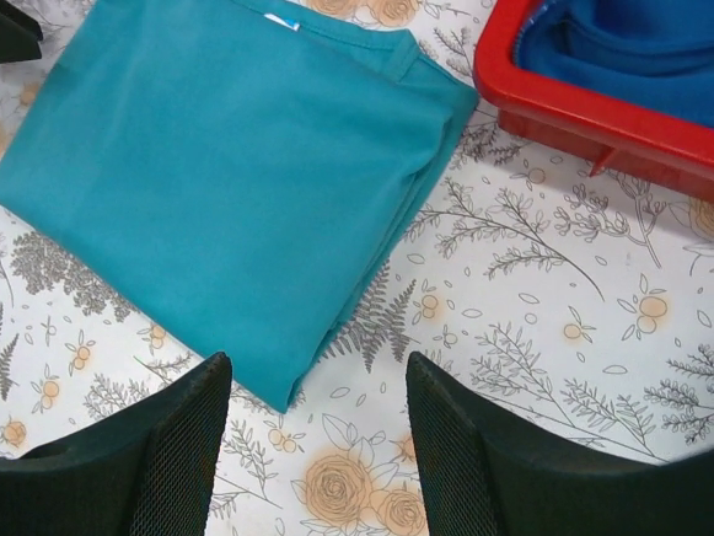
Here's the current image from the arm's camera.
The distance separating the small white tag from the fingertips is 9.9 inches.
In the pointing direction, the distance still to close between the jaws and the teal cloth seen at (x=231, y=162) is 6.7 inches.
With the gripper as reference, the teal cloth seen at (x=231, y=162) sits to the left.
